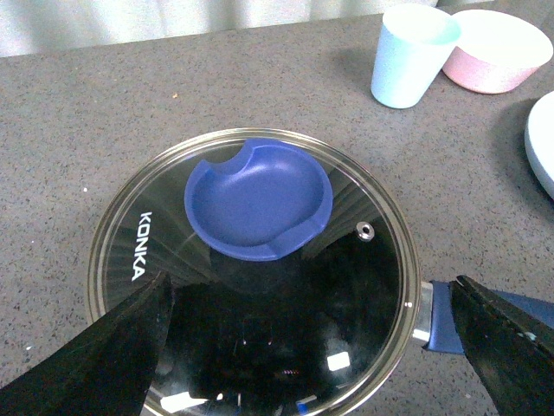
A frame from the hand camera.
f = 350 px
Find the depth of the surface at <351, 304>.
Approximately 0.165 meters.
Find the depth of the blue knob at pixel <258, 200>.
Approximately 0.148 meters.
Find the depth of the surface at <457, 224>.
Approximately 0.294 meters.
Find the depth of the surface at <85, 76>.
Approximately 0.388 meters.
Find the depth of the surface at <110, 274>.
Approximately 0.165 meters.
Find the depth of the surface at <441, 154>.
Approximately 0.342 meters.
